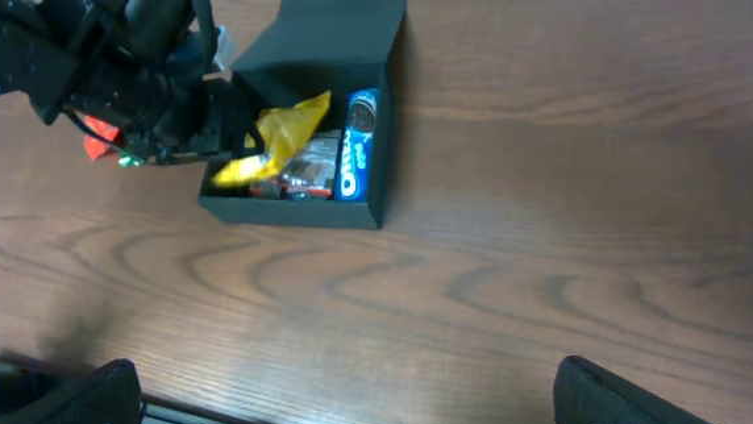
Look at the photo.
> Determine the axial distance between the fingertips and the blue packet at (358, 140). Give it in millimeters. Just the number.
425
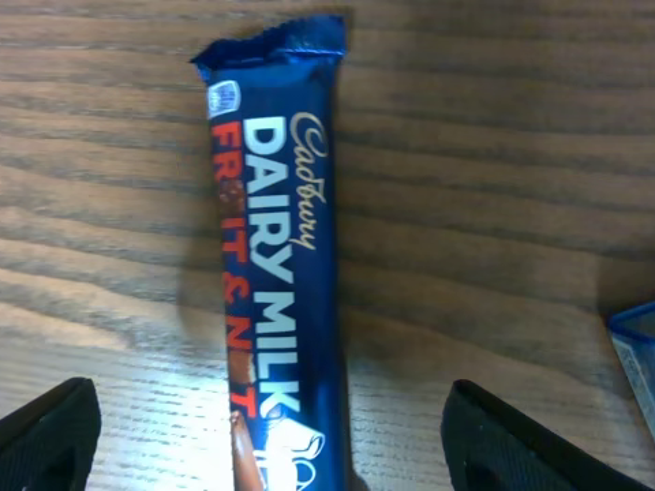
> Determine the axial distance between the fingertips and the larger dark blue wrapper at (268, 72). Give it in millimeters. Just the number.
43
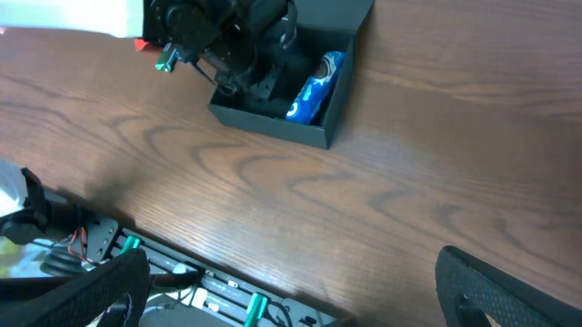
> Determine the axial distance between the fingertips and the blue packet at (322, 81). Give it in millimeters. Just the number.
423
